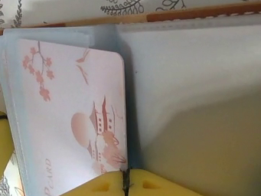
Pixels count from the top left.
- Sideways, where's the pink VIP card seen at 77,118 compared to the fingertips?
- Left 0.6 inches
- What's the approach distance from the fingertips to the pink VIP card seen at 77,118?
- 0.6 inches
